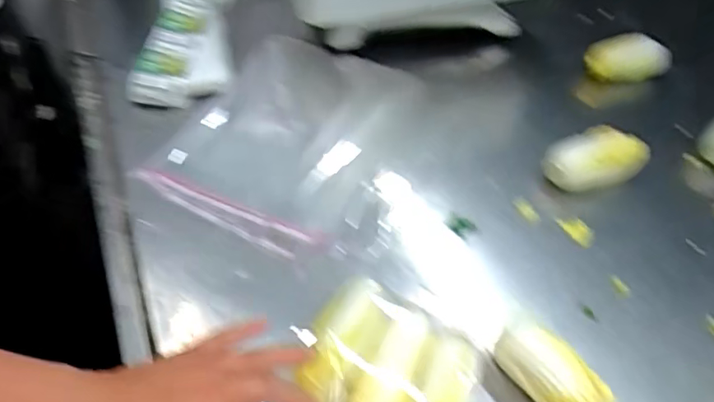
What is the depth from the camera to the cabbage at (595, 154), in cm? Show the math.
Opposite edges: (542, 173), (648, 145)
Real size across the line of sight: about 12.6 cm
Size in the image = sqrt((648 - 542)^2 + (173 - 145)^2) = 110 px
Focal length: about 540 px
Depth = focal length * real size / size in the image = 540 * 12.6 / 110 = 61.9 cm
